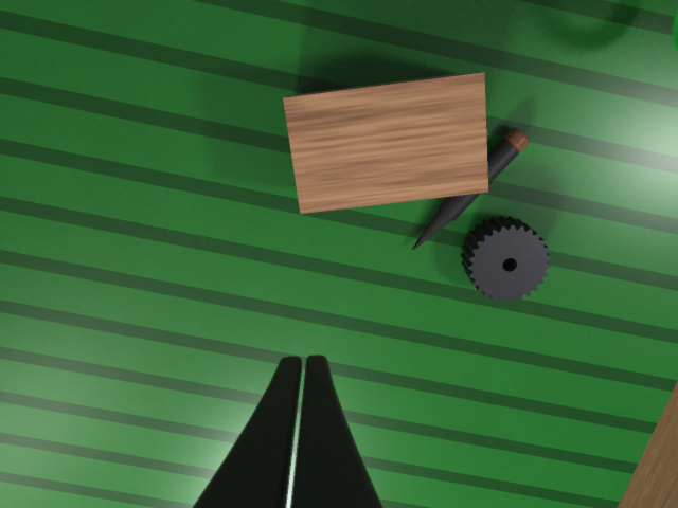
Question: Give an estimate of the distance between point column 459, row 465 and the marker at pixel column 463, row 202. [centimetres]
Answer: Measured in 3D, the distance from point column 459, row 465 to the marker at pixel column 463, row 202 is 19.0 centimetres.

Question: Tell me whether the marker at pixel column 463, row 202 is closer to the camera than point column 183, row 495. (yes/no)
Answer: yes

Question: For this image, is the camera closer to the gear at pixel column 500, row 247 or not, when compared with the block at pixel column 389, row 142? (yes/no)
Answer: no

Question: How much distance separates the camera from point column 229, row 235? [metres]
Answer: Seen from the camera, point column 229, row 235 lies at a depth of 0.312 metres.

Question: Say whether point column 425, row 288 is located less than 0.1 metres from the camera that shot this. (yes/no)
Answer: no

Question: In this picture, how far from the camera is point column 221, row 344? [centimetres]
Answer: The estimated depth of point column 221, row 344 from the camera is 33.5 centimetres.

